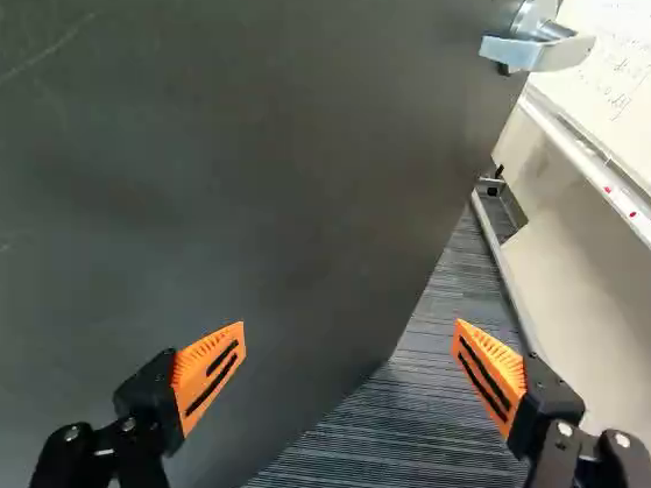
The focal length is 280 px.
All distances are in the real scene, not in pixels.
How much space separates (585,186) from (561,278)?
0.39 metres

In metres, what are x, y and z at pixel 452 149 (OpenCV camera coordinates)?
(0.181, -0.134, 0.395)

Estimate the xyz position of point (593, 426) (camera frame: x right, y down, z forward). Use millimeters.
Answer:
(840, 572, 755)

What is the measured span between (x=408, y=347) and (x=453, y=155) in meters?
0.89

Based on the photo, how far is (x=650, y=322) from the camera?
2.286 ft

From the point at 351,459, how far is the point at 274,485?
0.24 metres

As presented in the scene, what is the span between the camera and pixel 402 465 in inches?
31.71

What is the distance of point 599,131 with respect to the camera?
0.83 meters

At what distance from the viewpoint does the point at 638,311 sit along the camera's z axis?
73.6cm

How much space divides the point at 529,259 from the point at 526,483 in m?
1.47

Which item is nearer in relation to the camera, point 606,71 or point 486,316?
point 606,71

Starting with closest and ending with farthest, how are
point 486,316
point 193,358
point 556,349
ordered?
point 193,358
point 556,349
point 486,316

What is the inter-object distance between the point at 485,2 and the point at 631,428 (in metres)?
1.11

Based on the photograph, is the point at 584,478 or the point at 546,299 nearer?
the point at 584,478

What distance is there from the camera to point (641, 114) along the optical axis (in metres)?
0.70

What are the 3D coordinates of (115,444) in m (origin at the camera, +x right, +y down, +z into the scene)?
(-0.075, 0.072, 0.097)

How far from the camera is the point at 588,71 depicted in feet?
2.98

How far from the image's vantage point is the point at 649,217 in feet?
2.06

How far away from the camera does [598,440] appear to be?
0.296ft

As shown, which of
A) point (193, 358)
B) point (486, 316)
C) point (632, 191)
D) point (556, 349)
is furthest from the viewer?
point (486, 316)

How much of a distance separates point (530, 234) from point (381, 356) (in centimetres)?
98.6

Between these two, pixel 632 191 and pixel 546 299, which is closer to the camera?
pixel 632 191

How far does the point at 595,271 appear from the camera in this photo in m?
0.91
